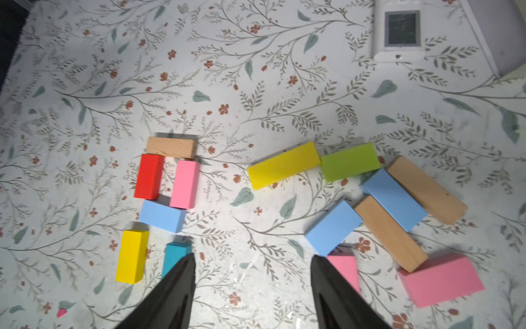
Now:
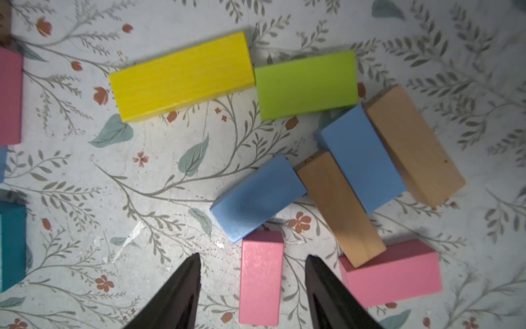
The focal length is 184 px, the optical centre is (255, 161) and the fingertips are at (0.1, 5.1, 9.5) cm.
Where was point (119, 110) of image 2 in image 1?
[249, 185]
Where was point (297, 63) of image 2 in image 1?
[342, 152]
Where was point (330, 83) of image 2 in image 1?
[362, 159]
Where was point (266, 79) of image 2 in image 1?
[327, 161]
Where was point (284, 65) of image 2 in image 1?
[336, 154]
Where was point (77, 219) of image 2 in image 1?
[220, 252]
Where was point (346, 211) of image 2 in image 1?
[392, 232]
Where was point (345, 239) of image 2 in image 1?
[397, 252]
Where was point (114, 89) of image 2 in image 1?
[249, 174]
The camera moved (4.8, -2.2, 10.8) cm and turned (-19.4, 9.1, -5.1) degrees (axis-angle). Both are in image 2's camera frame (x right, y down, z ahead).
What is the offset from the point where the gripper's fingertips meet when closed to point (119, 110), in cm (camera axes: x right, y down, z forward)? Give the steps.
Same point in image 1: (249, 185)
Lens distortion: small
Without the rotation = (249, 185) rotated by (19.4, -9.1, 5.1) degrees = (219, 120)
Disparity in x = 219 - 119 = 100 px
Pixels from centre = 219 - 255 = -36 px
Depth = (focal length × move right - pixels from centre × move ahead) / disparity = (184 × 4.8 - (-36) × 10.8) / 100 = (883.2 - (-388.8)) / 100 = 1272 / 100 = 12.7 cm
Right of the camera ≈ -9.3 cm
Down from the camera ≈ -3.3 cm
From the fingertips = (right, down, depth) - fingertips = (-9.3, -3.3, 12.7) - (0.1, 5.1, 9.5) = (-9.4, -8.4, 3.2) cm
Between the fingers? no
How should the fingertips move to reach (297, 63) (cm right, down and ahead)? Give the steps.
Same point in image 1: (342, 152)
Lens distortion: small, but non-square pixels can throw off triangulation
Estimated depth ≈ 11.2 cm
Right of the camera ≈ 2.6 cm
Down from the camera ≈ -5.6 cm
From the fingertips = (right, down, depth) - fingertips = (2.6, -5.6, 11.2) - (0.1, 5.1, 9.5) = (2.5, -10.7, 1.7) cm
Between the fingers? no
